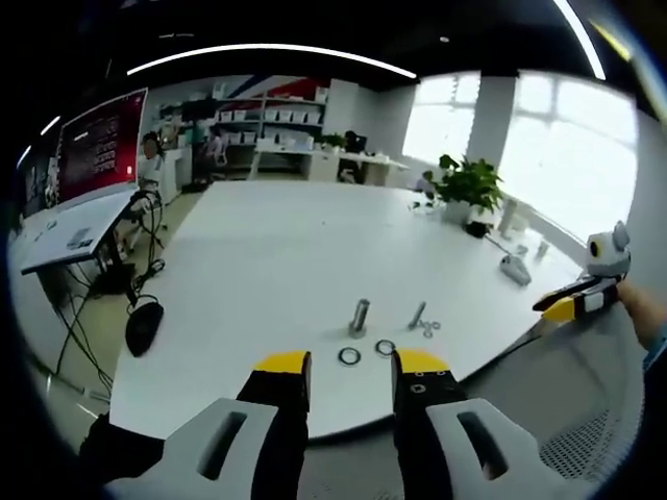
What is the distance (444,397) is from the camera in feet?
0.210

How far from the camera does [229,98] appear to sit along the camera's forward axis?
354.8 cm

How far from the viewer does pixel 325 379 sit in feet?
0.898

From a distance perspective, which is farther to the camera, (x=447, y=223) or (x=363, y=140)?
(x=363, y=140)

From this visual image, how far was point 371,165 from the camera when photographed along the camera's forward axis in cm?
342.4

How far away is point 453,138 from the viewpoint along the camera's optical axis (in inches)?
104.80

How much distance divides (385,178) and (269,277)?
3113mm

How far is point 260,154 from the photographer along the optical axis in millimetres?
2675

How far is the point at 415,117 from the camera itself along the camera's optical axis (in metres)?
3.407

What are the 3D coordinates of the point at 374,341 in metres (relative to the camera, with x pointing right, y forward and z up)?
(0.047, 0.348, -0.147)

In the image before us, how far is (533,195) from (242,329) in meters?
2.652

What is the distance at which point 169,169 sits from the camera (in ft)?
7.384

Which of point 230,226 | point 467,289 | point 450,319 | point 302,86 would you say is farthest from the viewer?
point 302,86

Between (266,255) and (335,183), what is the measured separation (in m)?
0.834

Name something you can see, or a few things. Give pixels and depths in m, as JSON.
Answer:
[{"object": "potted plant", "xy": [466, 188], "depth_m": 0.885}, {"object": "white desk", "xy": [271, 271], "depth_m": 0.464}, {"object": "thick threaded stud", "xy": [360, 315], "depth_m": 0.339}, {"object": "thinner bolt", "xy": [418, 315], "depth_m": 0.383}]

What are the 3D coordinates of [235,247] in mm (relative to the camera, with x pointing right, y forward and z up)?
(-286, 519, 14)

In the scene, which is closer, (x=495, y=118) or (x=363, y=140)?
(x=495, y=118)

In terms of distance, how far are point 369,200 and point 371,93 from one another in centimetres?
499.1
